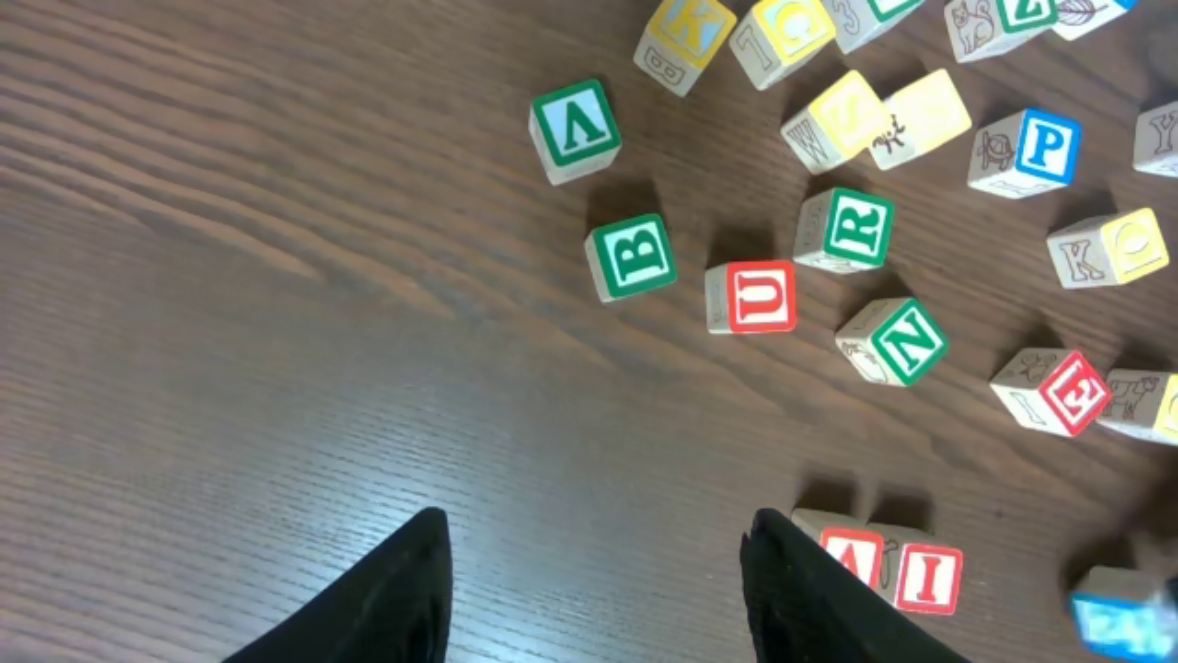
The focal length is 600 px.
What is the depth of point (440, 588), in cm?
9.0
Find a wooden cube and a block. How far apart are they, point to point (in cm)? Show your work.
Wooden cube: pixel (893, 343), depth ~ 26.2 cm
Block: pixel (1024, 157), depth ~ 27.2 cm
Offset across the image ~ 10.7 cm
Depth offset = 27.2 - 26.2 = 1.0 cm
Distance = sqrt(offset across the image**2 + depth offset**2) = sqrt(10.7**2 + 1.0**2) = 10.7 cm
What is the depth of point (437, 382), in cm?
26.7
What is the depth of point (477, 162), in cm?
26.9
